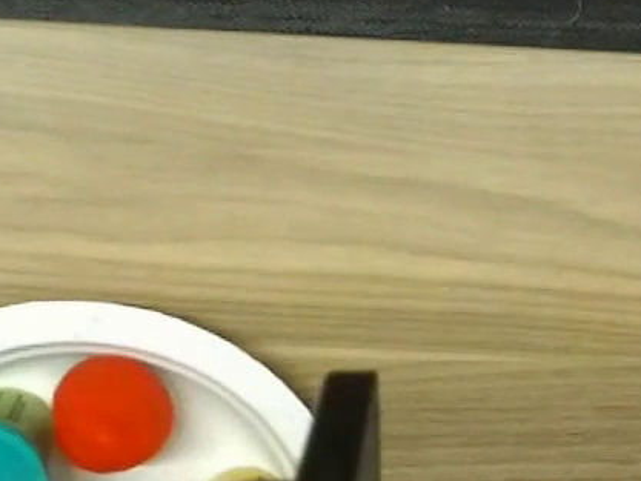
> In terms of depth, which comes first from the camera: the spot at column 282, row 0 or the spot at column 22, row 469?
The spot at column 22, row 469.
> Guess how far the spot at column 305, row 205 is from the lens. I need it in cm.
About 45.7 centimetres.
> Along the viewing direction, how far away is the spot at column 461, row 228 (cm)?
About 45.9 centimetres.
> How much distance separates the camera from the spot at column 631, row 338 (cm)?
About 46.9 centimetres.
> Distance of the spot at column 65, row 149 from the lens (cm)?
About 45.3 centimetres.
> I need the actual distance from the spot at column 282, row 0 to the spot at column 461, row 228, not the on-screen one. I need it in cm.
About 107.0 centimetres.
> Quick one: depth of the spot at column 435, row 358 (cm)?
About 46.9 centimetres.
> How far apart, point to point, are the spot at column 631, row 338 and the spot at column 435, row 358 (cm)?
About 8.4 centimetres.
